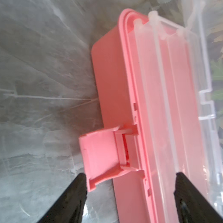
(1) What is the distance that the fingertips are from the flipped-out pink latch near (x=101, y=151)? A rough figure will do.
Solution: 6 centimetres.
